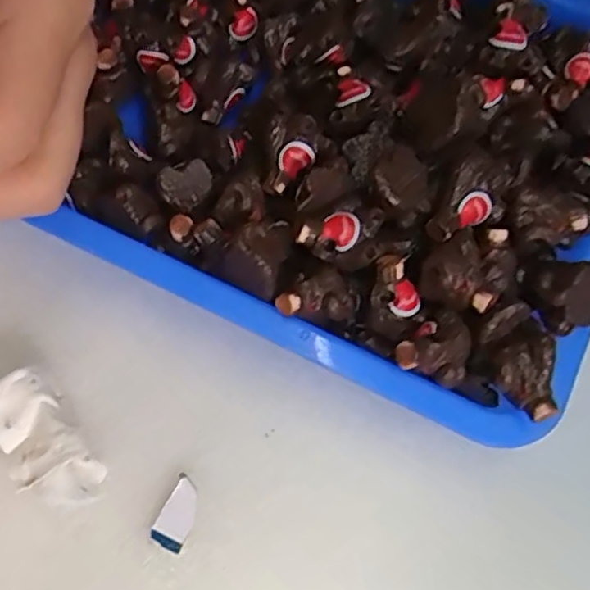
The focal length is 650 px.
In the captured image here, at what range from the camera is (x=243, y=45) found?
26.3cm

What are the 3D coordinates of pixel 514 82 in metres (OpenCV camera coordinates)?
(0.068, -0.066, 0.229)

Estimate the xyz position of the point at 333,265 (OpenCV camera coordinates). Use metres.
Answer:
(0.011, -0.008, 0.205)

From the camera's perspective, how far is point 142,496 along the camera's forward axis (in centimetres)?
20.0

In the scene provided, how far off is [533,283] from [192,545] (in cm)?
13.0

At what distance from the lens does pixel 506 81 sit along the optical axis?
0.749 feet

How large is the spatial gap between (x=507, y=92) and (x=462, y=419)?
0.351 feet

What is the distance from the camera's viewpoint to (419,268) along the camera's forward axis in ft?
0.663

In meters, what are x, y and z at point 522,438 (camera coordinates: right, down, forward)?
(0.065, 0.043, 0.201)

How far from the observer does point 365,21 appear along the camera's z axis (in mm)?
248

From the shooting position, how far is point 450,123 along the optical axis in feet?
0.702

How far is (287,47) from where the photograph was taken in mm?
250

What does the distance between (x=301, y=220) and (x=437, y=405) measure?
2.68 inches

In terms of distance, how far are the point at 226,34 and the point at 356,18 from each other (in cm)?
4.9

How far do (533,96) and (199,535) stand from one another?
0.591 feet

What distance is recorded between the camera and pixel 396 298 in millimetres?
204

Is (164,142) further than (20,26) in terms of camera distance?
Yes

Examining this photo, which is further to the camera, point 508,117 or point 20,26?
point 508,117

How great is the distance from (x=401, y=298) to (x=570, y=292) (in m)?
0.047

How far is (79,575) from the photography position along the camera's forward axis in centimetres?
18.9
